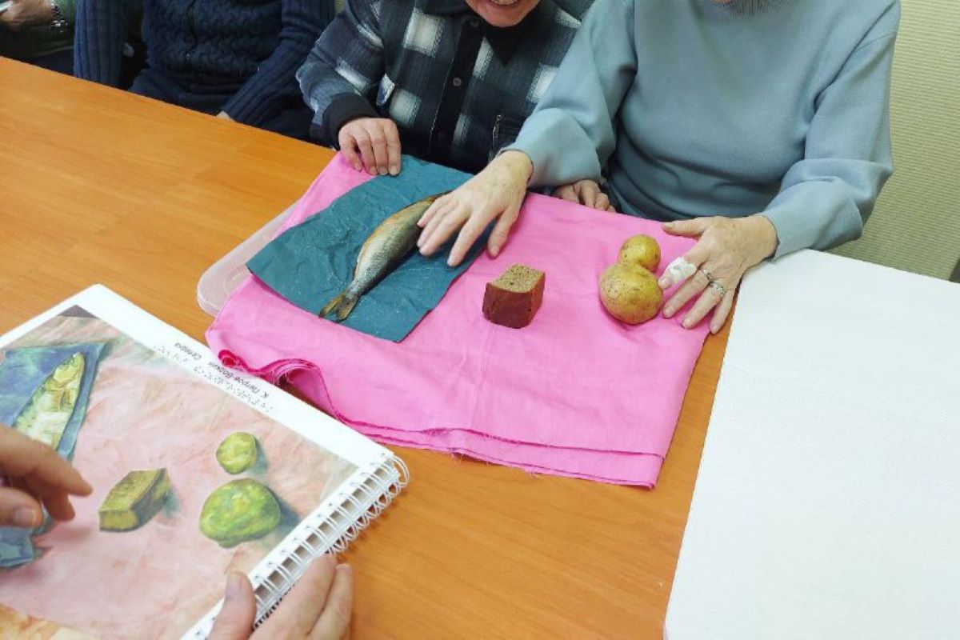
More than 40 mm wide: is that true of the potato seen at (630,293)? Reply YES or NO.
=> YES
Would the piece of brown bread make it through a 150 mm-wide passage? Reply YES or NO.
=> YES
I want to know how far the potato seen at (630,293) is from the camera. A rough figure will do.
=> 1084 mm
